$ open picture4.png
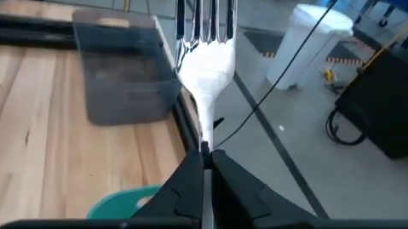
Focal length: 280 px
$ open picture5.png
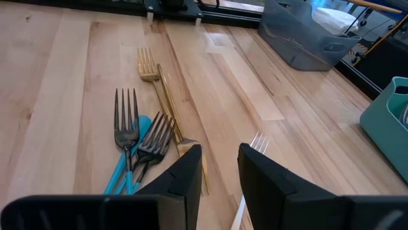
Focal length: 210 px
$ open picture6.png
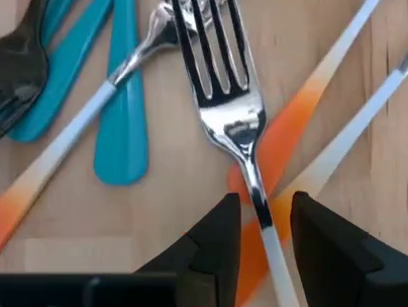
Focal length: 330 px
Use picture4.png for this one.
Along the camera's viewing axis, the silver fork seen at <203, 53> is 0.1m out.
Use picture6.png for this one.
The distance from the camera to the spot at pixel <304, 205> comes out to 0.1m.
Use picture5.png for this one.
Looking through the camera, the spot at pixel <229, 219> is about 0.2m away.
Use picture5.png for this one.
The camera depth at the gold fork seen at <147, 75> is 0.3m.
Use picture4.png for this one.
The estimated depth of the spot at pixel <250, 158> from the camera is 1.6m.
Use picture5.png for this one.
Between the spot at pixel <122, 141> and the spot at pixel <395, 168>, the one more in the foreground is the spot at pixel <122, 141>.
